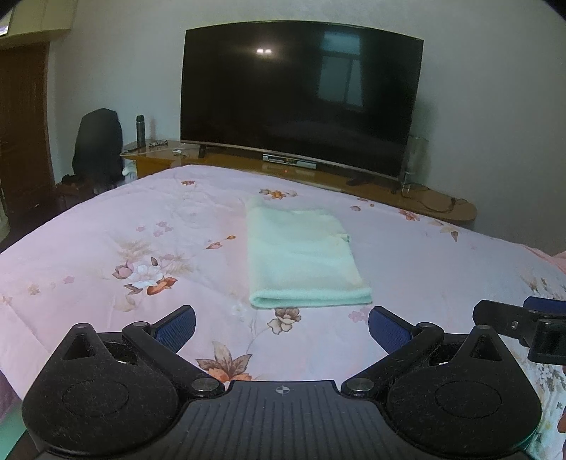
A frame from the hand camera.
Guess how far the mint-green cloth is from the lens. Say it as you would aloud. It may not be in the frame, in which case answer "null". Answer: forty-two centimetres
